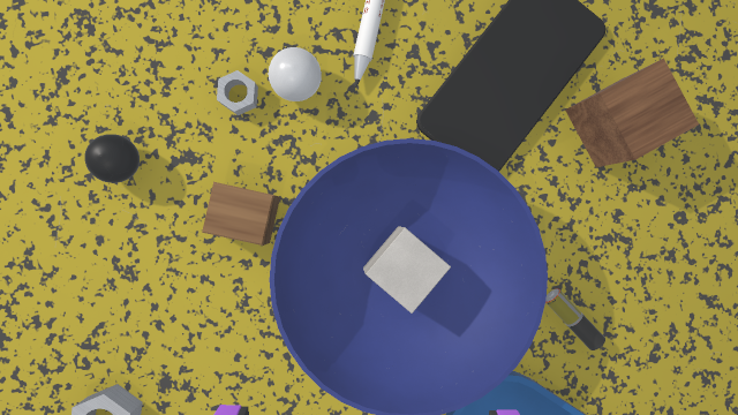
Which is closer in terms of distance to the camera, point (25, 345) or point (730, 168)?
point (25, 345)

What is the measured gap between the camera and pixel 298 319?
32.0 cm

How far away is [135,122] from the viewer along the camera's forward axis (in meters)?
0.351

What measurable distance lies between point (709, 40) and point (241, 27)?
360 millimetres

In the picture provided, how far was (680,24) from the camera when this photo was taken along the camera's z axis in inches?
14.76

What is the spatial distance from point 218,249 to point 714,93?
398mm

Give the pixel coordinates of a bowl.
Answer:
[373,326]

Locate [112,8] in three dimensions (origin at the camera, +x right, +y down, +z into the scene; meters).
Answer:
(-0.187, -0.145, 0.351)

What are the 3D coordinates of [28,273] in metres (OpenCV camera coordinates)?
(-0.243, 0.047, 0.344)

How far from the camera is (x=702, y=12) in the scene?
0.376 metres

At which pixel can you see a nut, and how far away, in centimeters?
(232, 82), 34.6 centimeters

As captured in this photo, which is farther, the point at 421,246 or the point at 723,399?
the point at 723,399

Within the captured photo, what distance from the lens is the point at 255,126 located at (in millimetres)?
355

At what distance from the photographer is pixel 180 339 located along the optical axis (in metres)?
0.349

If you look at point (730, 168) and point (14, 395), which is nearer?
point (14, 395)

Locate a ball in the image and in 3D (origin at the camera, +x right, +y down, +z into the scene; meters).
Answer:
(294,74), at (-0.050, -0.089, 0.321)

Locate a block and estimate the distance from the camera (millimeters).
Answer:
(406,269), 315 millimeters

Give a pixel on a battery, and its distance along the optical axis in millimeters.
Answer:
[574,319], 351 millimeters

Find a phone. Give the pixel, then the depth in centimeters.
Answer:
(511, 77), 35.8 centimeters

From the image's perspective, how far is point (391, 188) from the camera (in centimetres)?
34.7

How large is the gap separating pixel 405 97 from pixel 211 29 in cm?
15.1

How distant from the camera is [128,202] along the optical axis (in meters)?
0.349

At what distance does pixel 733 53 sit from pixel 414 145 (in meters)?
0.276
